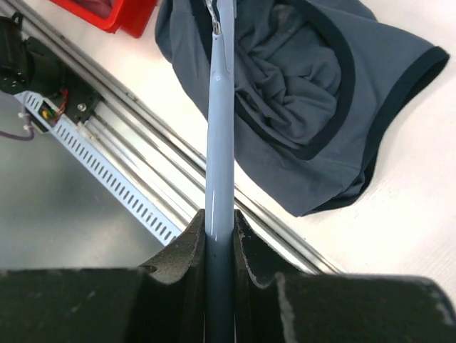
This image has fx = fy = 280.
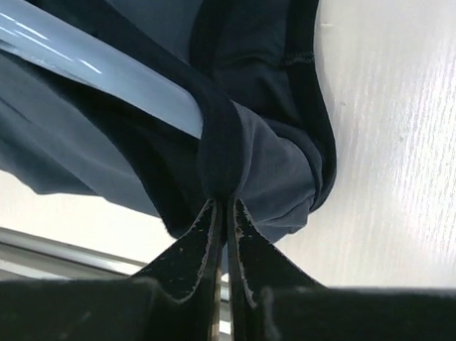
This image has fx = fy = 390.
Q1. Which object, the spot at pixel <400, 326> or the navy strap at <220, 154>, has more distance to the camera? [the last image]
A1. navy strap at <220, 154>

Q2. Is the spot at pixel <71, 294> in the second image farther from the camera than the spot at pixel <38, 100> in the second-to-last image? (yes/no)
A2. No.

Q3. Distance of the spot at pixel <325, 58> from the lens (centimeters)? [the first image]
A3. 31.3

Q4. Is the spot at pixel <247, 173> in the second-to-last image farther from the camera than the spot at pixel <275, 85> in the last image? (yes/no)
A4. Yes.

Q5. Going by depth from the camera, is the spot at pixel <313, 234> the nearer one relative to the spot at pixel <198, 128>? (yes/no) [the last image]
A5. No.

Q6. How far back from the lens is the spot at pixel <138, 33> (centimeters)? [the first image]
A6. 43.8

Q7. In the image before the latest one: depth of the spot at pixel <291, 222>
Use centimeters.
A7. 38.5

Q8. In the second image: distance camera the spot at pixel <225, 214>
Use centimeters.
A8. 12.7

